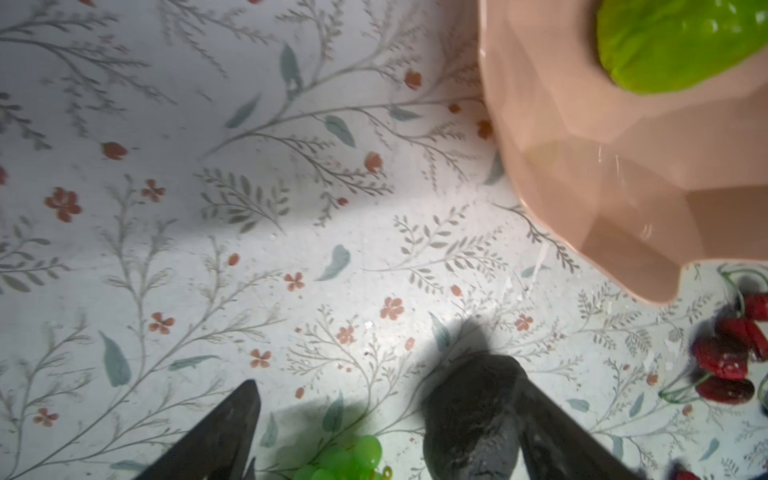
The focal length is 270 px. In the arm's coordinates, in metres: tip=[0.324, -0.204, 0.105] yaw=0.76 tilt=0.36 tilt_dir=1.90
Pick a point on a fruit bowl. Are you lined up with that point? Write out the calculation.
Fruit bowl: at (641, 175)
Spot straight below the gripper: (360, 300)
Gap right in the picture ≈ 0.193 m
Gap up in the picture ≈ 0.078 m
Picture right, in the arm's axes = (cos(yaw), sin(yaw)) = (cos(0.76), sin(0.76)) = (0.725, 0.689)
Picture up, in the arm's axes = (-sin(yaw), cos(yaw)) = (-0.689, 0.725)
Move = gap right * picture right + gap up * picture up = 0.193 * (0.725, 0.689) + 0.078 * (-0.689, 0.725) = (0.086, 0.190) m
New position = tip + move = (0.324, -0.204) + (0.086, 0.190) = (0.410, -0.014) m
Distance to move = sqrt(0.086^2 + 0.190^2) = 0.209 m
Lined up (within 0.02 m)? 0.209 >= 0.02, so no
